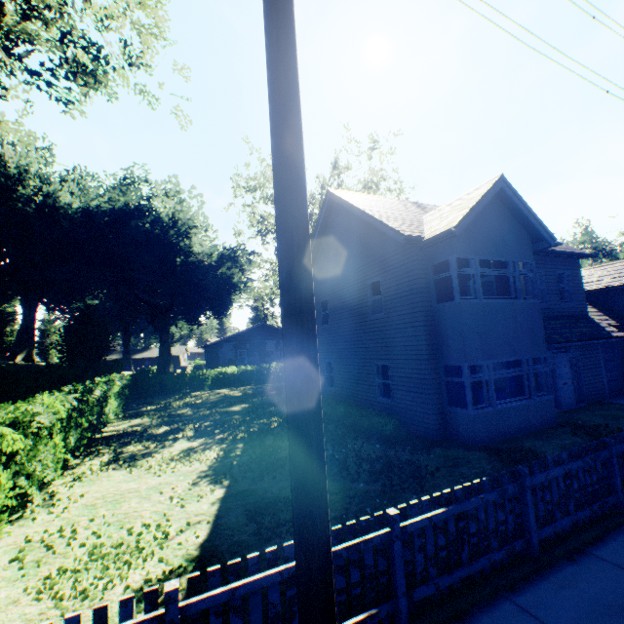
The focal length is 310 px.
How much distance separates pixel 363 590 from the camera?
14.2 ft

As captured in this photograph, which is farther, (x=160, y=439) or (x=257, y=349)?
(x=257, y=349)

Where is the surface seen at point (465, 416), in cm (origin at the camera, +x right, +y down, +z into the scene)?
(488, 333, 991)

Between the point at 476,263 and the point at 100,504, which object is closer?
the point at 100,504

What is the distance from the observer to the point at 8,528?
6.61 metres

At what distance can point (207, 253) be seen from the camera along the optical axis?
38.0 m

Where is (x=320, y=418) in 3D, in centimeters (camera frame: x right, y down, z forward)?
(4, 52, 152)

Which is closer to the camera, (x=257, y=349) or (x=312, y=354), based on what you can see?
(x=312, y=354)

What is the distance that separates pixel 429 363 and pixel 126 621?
9.81m

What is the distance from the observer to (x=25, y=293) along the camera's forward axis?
40.9 m

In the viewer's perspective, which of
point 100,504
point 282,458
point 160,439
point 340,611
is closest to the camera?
point 340,611

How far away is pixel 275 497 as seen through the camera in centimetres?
720

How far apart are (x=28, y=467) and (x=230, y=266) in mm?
30537

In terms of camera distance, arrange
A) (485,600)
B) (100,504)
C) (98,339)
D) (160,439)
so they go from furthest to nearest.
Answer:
(98,339)
(160,439)
(100,504)
(485,600)

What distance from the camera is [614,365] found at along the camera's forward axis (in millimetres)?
15344

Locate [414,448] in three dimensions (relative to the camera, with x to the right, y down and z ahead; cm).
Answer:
(320, 427, 972)

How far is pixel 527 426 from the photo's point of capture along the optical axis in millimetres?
10570

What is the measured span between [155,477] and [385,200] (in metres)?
15.8

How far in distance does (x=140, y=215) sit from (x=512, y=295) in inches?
1498

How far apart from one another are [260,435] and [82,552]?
7.25 meters

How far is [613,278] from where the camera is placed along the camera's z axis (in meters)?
17.0

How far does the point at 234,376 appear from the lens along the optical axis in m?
31.2

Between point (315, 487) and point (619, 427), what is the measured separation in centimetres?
1372
